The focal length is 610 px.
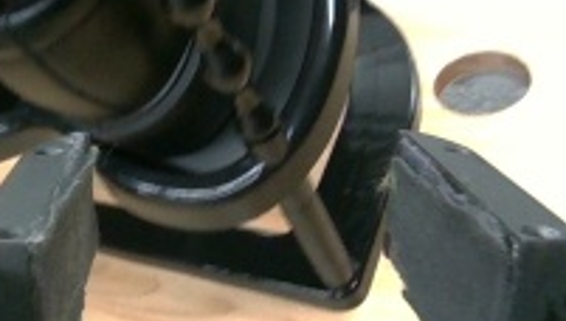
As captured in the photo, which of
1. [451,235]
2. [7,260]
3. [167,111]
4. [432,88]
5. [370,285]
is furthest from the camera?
[432,88]

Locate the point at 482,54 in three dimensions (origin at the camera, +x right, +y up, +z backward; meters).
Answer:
(0.113, 0.061, -0.369)

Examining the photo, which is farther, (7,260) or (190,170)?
(190,170)

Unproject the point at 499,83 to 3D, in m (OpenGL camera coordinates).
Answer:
(0.118, 0.043, -0.359)

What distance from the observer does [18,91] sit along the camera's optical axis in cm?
19.8

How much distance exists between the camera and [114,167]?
0.239 metres

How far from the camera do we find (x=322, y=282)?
29.2cm

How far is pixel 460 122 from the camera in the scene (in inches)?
13.48

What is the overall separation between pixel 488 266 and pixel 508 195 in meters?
0.011

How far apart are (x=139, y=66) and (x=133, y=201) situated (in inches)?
2.31

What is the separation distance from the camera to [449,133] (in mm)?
340

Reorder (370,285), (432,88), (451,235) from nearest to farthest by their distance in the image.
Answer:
1. (451,235)
2. (370,285)
3. (432,88)

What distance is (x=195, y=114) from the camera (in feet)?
0.733

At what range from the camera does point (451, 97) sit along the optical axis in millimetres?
360

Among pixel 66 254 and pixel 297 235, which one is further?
pixel 297 235

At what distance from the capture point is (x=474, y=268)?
0.083 m

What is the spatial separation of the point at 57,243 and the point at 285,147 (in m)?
0.148

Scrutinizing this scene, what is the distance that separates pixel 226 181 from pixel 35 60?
8.0 cm

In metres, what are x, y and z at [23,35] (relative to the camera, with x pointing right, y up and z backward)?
(-0.078, 0.038, -0.176)

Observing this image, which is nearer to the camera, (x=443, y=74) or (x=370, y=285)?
(x=370, y=285)

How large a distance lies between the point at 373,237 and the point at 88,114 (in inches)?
6.02

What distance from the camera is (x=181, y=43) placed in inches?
8.26
